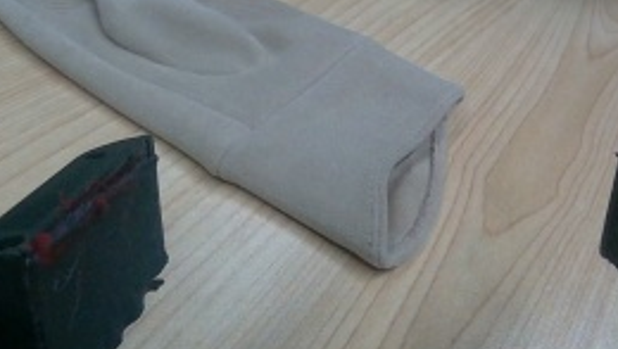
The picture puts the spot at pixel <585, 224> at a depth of 0.161 metres.
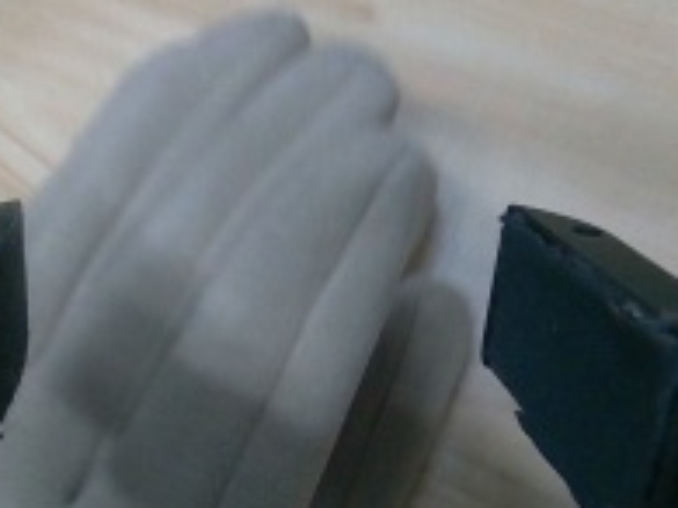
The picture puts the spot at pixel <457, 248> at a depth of 0.152 metres.
